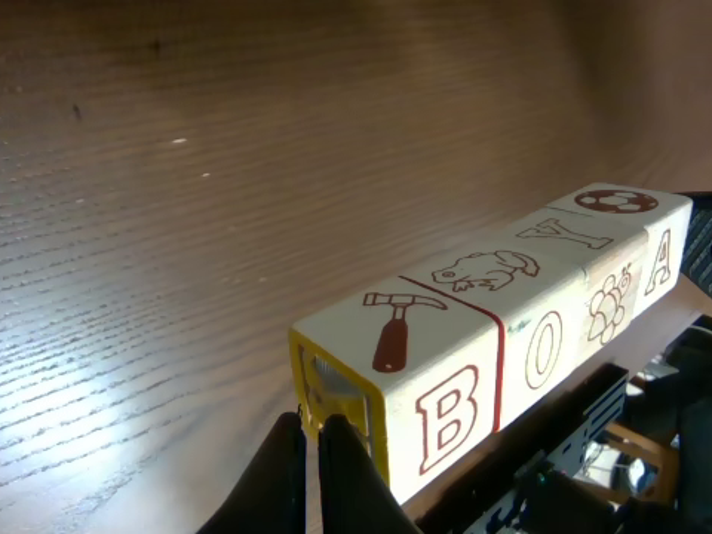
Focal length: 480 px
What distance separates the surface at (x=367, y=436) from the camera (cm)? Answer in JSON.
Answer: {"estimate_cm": 9}
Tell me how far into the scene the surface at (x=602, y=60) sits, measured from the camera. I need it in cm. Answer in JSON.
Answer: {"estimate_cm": 39}
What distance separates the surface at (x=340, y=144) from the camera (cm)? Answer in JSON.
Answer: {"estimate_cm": 24}
